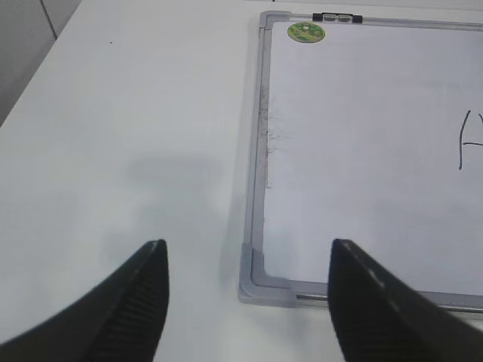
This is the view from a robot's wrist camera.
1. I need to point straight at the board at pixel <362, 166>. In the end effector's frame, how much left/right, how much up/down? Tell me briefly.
Shift 119 mm right and 60 mm down.
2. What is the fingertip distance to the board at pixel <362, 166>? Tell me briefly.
286 mm away.
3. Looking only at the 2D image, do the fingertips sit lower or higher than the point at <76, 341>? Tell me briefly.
In the 2D image, the fingertips appear higher than the point at <76, 341>.
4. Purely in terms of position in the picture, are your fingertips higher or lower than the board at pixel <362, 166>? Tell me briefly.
In the picture, the fingertips appear lower than the board at pixel <362, 166>.
